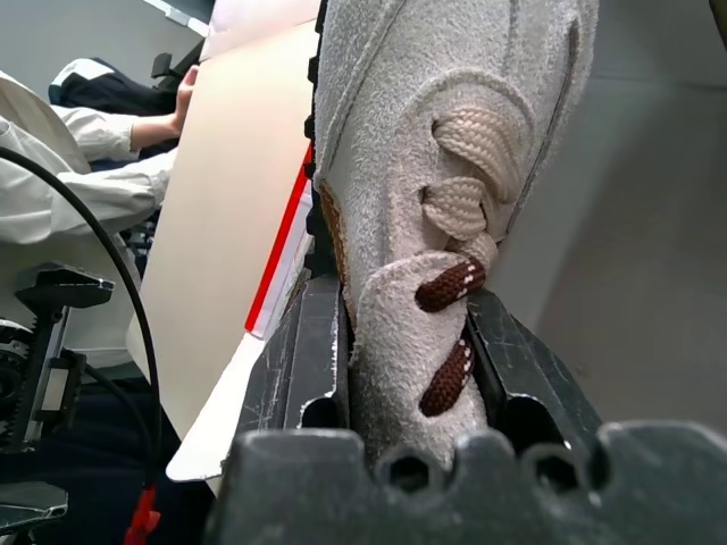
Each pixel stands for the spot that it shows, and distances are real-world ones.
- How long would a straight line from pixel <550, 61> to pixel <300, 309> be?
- 2.3 inches
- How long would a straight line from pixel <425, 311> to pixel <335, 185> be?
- 1.1 inches
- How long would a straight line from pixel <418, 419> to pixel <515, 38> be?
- 2.4 inches
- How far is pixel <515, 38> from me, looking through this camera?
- 2.8 inches
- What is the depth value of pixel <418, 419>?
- 2.4 inches
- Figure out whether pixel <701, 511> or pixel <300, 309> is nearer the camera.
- pixel <701, 511>
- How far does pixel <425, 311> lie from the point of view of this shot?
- 2.6 inches
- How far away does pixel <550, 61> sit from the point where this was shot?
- 2.9 inches
